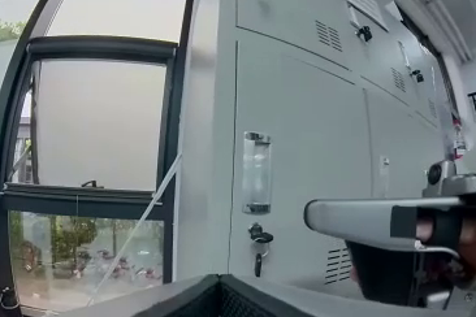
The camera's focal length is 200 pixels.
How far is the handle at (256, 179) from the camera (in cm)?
26.8
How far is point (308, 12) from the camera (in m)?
0.31
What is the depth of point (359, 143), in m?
0.31
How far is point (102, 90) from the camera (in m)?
0.94
